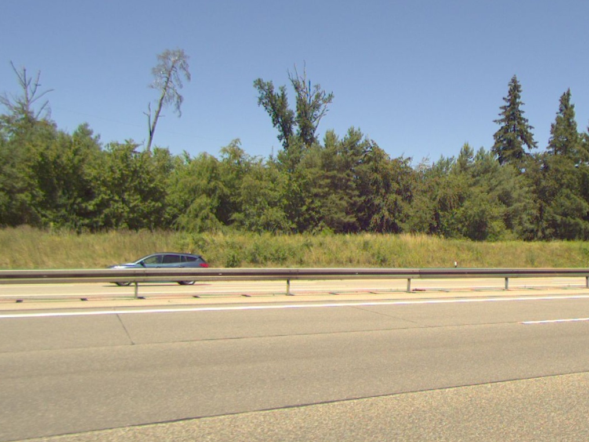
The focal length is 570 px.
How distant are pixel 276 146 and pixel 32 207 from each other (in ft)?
90.5

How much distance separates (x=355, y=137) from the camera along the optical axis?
199 ft

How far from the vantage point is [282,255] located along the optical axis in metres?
39.5

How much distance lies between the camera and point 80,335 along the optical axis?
8.78m

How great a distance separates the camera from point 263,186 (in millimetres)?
56900

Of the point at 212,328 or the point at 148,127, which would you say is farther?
the point at 148,127

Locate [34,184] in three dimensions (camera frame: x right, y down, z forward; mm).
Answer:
(-21774, -2888, 52393)

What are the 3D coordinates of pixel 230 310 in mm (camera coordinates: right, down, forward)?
(-1226, 1707, 11532)

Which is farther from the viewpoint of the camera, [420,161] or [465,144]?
[465,144]

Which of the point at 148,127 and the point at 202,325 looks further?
the point at 148,127

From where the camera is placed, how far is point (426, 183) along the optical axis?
6376cm

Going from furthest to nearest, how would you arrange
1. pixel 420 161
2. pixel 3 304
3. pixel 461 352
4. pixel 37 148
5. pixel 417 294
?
pixel 420 161, pixel 37 148, pixel 417 294, pixel 3 304, pixel 461 352

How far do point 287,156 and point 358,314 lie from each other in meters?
54.1

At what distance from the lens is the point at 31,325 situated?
979 cm

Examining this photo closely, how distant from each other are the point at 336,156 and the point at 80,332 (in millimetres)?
51408

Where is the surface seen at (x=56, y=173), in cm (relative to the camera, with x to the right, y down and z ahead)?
(-1771, -342, 4636)

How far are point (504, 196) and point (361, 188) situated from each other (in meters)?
21.5

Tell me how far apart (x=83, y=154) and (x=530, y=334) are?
4372 cm

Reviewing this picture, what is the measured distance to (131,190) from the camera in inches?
1991

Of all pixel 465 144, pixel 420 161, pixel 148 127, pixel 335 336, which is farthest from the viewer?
pixel 148 127

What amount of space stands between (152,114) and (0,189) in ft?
95.4

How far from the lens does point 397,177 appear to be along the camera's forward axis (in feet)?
202

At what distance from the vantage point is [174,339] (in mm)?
8448
